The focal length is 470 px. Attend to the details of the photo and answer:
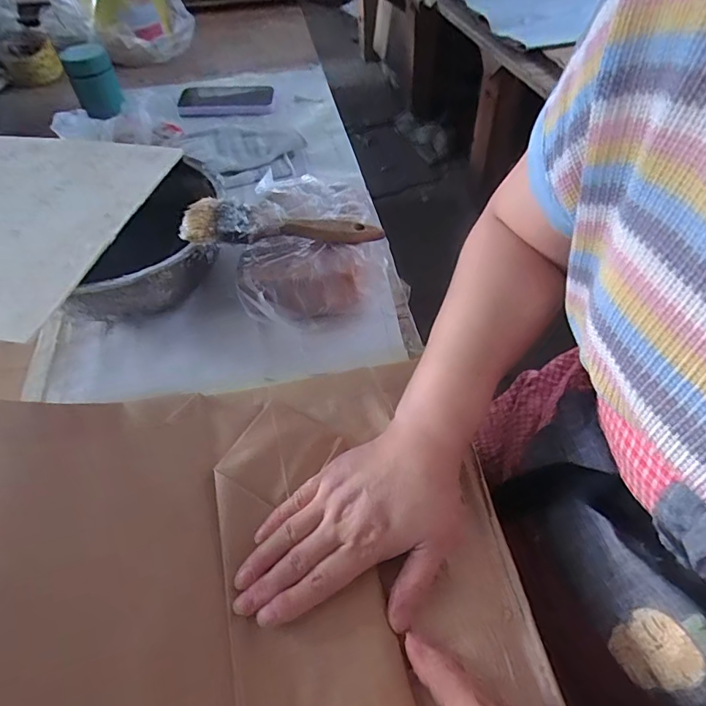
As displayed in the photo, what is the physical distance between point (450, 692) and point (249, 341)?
1.027 feet

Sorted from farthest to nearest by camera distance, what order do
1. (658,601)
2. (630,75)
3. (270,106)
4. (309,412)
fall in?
1. (270,106)
2. (309,412)
3. (658,601)
4. (630,75)

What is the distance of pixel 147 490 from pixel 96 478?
0.128ft

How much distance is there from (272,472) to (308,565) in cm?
7.9

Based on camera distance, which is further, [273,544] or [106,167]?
[106,167]

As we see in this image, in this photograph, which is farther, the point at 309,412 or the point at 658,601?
the point at 309,412

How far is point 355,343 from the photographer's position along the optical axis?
439 millimetres

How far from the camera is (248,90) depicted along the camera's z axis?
2.564 feet

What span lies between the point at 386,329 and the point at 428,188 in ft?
5.060

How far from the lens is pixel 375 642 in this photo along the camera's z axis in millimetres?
284

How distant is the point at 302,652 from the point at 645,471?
22.7 cm

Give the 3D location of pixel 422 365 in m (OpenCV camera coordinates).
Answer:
(0.052, 0.009, 0.348)

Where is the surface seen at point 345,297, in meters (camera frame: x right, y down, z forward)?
(-0.007, -0.051, 0.427)

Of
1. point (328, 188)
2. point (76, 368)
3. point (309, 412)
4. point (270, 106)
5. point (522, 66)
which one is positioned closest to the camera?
point (309, 412)

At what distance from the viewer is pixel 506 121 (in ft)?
4.527

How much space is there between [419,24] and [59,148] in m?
1.598

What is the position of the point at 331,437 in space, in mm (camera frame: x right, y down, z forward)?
(-17, 67, 375)

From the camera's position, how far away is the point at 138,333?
451 millimetres

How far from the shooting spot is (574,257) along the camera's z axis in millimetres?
299

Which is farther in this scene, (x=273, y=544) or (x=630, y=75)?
(x=273, y=544)

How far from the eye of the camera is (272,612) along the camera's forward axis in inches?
11.26

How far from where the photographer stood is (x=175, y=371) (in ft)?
1.388

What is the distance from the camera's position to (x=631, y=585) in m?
0.283
